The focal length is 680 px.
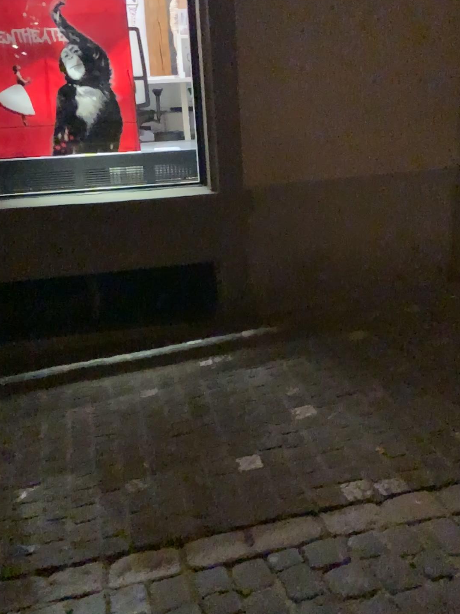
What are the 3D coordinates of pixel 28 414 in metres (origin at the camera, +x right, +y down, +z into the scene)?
(-0.98, 0.52, 3.33)

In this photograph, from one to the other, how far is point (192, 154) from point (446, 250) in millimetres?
1700

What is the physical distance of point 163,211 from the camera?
3874mm

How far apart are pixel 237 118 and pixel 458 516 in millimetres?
2449

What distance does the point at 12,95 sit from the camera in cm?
391

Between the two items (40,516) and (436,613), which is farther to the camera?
(40,516)

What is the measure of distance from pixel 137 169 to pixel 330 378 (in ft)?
5.81

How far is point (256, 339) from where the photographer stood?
388 centimetres

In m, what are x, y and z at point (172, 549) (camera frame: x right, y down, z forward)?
(-0.19, 0.81, 2.28)

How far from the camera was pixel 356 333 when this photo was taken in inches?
149

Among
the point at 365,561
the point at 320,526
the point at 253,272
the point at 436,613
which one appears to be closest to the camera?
the point at 436,613

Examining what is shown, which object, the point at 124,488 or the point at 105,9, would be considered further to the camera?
the point at 105,9

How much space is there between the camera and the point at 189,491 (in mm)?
2571

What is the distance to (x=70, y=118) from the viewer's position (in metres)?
3.98

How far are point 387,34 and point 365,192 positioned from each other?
88 cm

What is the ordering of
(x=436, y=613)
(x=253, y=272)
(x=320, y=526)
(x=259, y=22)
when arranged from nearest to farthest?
(x=436, y=613) < (x=320, y=526) < (x=259, y=22) < (x=253, y=272)

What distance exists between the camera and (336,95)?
3.88 m

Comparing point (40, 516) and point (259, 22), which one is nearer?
point (40, 516)

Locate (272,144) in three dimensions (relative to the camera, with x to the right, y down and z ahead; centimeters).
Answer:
(24, -93, 389)

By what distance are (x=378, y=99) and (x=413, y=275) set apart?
43.6 inches

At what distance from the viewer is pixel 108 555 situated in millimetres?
2288

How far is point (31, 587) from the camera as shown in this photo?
2188 millimetres

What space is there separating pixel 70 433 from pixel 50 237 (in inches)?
47.7
